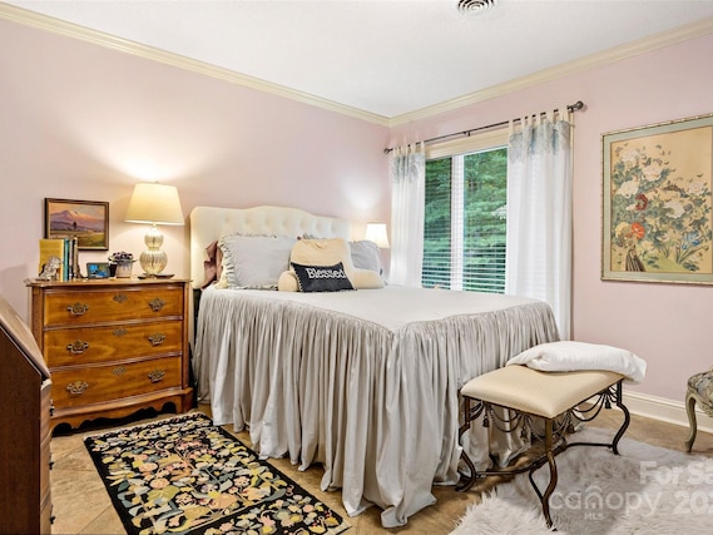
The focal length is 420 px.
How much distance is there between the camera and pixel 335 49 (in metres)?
2.96

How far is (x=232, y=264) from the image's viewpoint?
9.61 feet

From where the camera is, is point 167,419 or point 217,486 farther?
point 167,419

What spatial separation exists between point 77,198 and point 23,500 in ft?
8.74

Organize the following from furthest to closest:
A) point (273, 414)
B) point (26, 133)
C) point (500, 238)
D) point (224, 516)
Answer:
point (500, 238) → point (26, 133) → point (273, 414) → point (224, 516)

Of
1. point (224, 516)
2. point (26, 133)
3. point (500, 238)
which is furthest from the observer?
point (500, 238)

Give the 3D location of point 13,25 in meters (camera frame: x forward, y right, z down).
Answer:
(2.58, -2.04, -1.44)

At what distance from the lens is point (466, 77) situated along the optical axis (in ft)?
11.1

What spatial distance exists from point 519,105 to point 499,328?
2.23 metres

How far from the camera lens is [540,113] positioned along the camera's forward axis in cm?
328

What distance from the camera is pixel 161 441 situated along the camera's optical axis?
7.53 feet

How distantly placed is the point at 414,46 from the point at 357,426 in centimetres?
250

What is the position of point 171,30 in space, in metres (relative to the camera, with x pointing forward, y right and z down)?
(2.77, -1.19, -1.53)

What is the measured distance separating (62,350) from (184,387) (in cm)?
73

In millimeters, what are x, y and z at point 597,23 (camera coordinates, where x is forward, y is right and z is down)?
(2560, 1478, -1500)

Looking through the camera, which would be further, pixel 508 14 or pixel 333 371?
pixel 508 14

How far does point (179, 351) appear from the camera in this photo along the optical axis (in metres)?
2.76

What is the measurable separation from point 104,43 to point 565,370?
3.39 meters

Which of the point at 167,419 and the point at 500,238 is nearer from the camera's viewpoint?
the point at 167,419

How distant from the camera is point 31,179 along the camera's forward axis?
8.69ft

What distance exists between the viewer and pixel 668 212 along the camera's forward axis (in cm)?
268

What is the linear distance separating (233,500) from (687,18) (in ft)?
11.7

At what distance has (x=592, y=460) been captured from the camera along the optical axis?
208 cm
